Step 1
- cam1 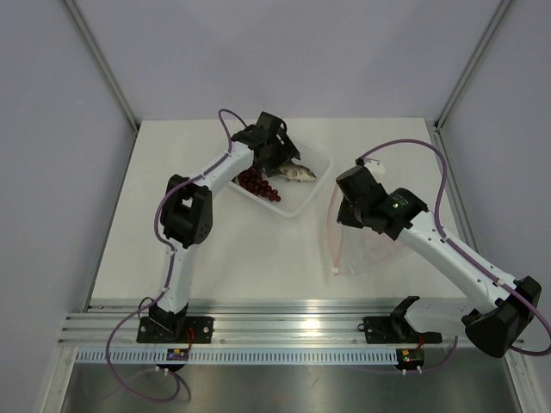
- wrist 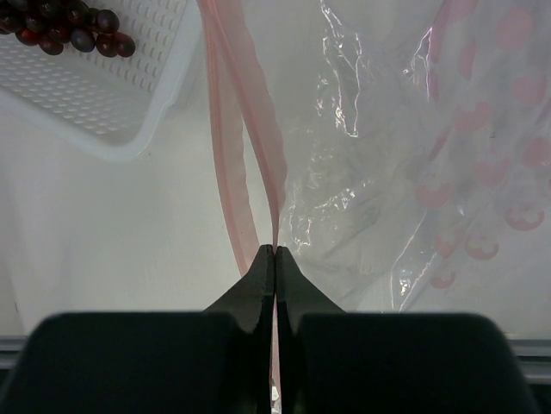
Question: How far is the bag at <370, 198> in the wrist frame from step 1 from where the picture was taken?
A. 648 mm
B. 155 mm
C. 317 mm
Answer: C

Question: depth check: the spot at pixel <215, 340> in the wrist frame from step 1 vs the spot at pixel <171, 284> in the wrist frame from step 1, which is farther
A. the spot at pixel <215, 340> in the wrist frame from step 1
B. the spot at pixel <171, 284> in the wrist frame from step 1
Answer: B

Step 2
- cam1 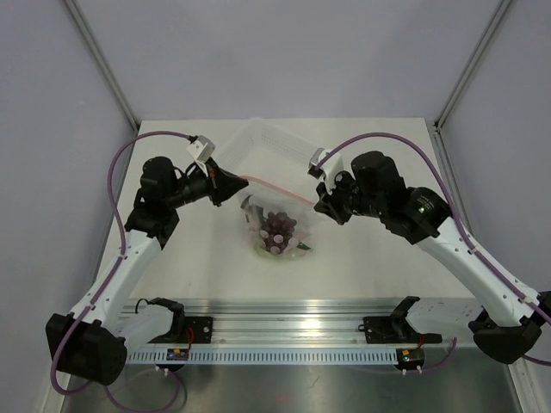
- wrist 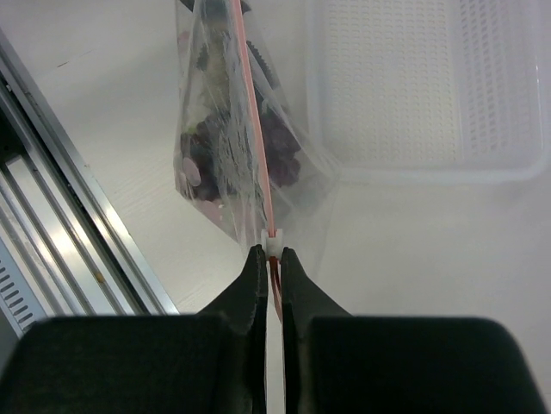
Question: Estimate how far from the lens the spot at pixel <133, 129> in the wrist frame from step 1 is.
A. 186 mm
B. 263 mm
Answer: B

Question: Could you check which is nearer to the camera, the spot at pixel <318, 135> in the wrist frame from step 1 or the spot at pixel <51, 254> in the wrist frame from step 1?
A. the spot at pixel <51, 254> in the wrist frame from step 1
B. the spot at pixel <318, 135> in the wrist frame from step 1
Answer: B

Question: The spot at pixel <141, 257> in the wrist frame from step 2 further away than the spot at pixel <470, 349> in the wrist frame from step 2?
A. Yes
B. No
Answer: A

